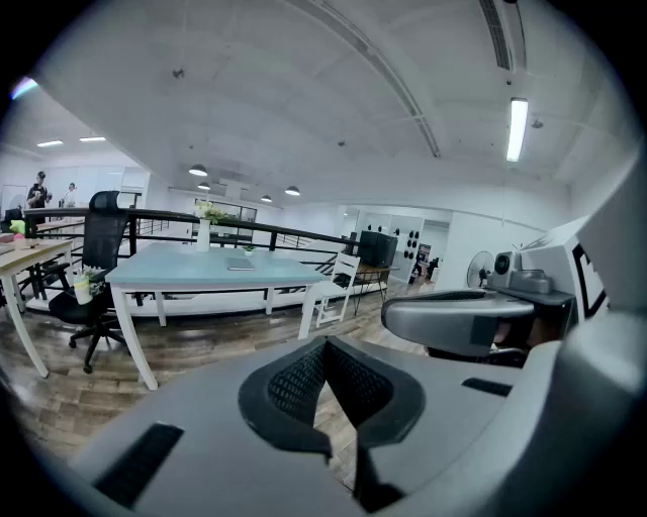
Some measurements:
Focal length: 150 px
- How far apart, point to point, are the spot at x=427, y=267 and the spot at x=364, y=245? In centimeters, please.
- about 428.7 centimeters
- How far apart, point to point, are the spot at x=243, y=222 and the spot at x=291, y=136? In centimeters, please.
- about 357.5 centimeters
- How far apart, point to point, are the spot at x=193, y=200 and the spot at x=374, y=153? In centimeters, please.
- about 705.2 centimeters
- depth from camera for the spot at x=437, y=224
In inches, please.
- about 183.4 inches
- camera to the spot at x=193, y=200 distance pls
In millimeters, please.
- about 5052 millimeters
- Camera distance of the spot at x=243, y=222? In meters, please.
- about 1.415 meters
